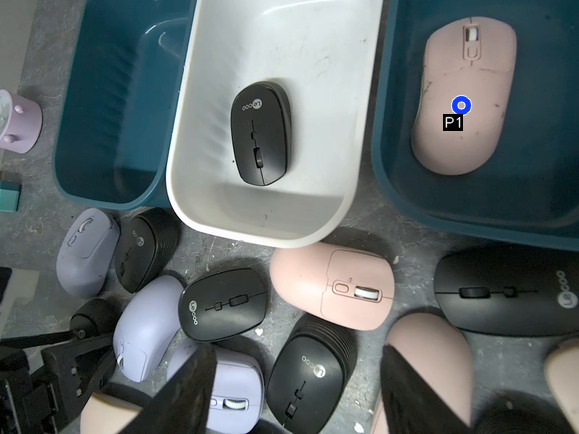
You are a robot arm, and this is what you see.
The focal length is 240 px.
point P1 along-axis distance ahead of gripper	0.121m
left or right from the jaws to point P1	right
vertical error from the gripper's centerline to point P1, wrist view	up by 0.077m
